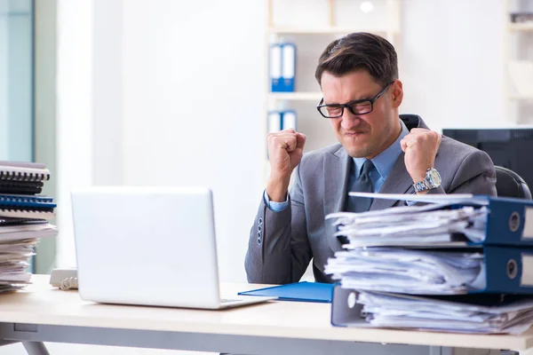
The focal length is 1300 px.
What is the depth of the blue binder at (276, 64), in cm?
704.3
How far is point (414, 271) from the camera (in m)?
2.580
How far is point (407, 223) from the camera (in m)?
2.580
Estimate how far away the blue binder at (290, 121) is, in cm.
700.4
